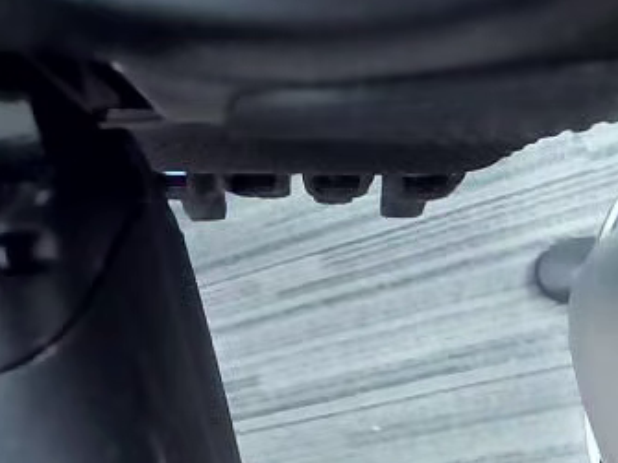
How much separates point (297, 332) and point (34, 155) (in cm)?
60.9

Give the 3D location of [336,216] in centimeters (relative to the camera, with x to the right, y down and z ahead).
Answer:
(3.0, -1.5, 65.4)

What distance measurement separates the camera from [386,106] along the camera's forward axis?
2.25 inches

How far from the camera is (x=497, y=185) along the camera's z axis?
24.21 inches

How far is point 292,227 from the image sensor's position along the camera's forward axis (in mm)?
666

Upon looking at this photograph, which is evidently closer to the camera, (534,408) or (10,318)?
(10,318)

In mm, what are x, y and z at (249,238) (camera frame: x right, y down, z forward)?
(-73, 10, 679)

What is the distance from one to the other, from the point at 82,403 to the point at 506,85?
0.157 ft

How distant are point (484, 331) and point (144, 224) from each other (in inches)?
22.81

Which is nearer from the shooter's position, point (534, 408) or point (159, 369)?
point (159, 369)

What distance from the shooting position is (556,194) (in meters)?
0.598

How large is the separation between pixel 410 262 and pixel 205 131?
1.878 ft

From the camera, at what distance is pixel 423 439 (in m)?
0.582

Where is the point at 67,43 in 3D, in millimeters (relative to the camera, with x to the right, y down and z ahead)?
(-20, -15, 47)

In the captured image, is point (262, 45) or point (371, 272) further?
point (371, 272)

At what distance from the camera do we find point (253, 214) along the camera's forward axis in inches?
26.88

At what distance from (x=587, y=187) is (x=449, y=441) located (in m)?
0.289

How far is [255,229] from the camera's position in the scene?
67.9cm

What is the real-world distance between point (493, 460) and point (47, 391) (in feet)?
1.971

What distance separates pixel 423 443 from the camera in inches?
22.88

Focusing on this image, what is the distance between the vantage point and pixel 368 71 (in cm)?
5.1
